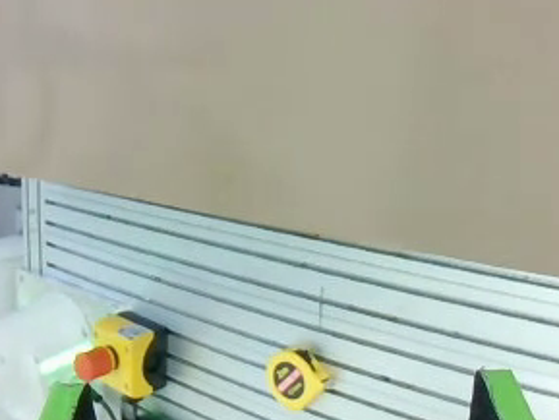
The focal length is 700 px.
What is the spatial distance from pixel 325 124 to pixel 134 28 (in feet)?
0.684

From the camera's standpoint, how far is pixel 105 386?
833mm

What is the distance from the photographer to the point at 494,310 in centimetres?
56.0

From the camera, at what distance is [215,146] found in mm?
536

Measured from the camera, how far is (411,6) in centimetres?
41.9

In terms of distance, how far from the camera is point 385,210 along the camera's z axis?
1.485 feet

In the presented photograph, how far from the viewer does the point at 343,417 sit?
67.2 cm

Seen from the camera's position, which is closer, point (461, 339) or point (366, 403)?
point (461, 339)

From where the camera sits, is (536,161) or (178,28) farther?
(178,28)

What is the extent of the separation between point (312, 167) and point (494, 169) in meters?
0.132

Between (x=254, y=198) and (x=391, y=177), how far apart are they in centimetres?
11.7

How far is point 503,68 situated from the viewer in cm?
38.9

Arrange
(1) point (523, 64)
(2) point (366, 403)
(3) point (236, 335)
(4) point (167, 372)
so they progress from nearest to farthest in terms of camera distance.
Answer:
(1) point (523, 64) → (2) point (366, 403) → (3) point (236, 335) → (4) point (167, 372)

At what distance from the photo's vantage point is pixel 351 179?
0.466 metres

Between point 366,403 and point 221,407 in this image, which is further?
point 221,407

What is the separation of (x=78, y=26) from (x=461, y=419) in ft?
1.637

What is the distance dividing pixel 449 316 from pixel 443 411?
0.090 metres

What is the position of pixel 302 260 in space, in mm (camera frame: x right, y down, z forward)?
(22, 48, 677)

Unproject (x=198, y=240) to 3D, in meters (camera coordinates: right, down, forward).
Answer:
(-0.088, 0.034, 0.762)

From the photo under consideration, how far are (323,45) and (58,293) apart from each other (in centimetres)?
60.4

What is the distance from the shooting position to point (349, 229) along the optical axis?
0.472 m

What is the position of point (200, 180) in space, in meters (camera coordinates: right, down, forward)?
(-0.062, -0.023, 0.551)

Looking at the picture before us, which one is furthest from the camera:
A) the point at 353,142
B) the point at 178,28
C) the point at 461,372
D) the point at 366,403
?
the point at 366,403
